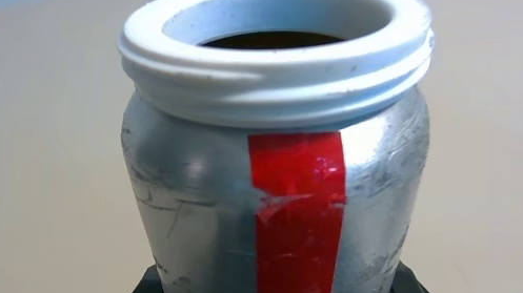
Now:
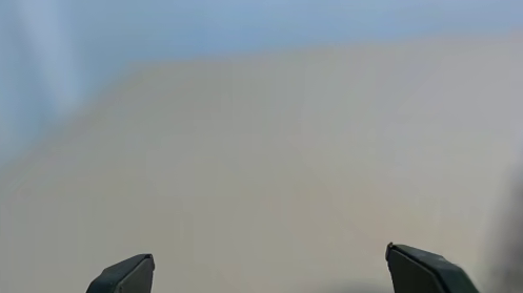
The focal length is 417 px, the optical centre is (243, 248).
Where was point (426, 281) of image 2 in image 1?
on the gripper
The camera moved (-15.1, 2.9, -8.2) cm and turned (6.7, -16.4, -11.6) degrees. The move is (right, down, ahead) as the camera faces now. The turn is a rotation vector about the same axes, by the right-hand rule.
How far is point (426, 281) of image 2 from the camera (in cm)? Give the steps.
In image 1: it moves with the camera, so can't triangulate
Estimated depth ≈ 10.2 cm
